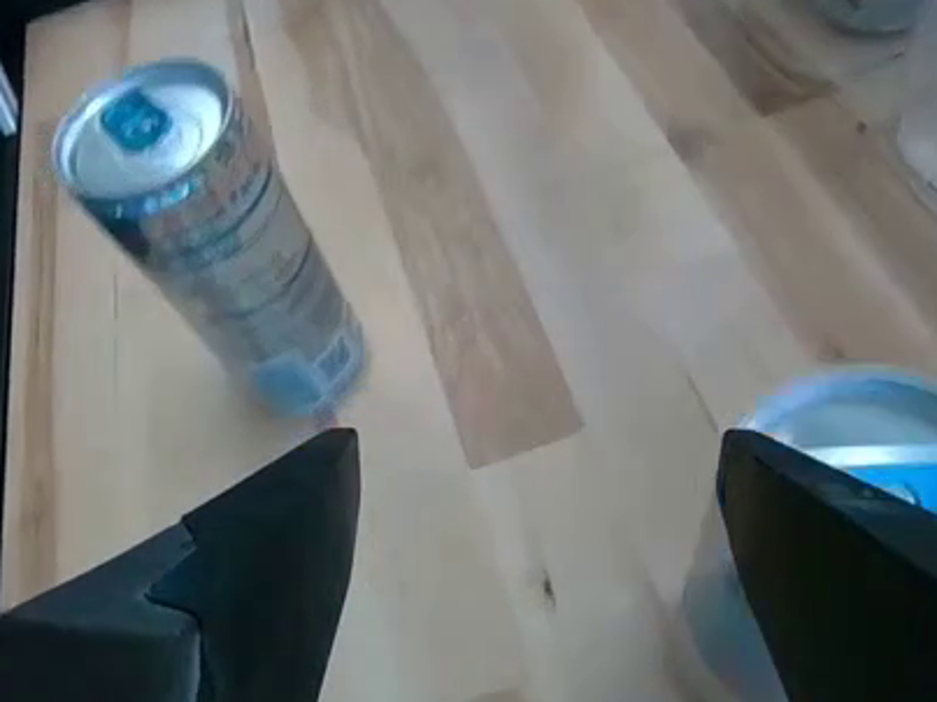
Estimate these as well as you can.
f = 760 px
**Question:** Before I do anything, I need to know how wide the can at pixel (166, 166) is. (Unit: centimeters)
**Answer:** Approx. 4.8 cm.

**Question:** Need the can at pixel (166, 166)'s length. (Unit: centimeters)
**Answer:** Approx. 13.5 cm.

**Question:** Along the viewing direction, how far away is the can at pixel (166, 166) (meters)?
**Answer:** Approx. 0.195 m.

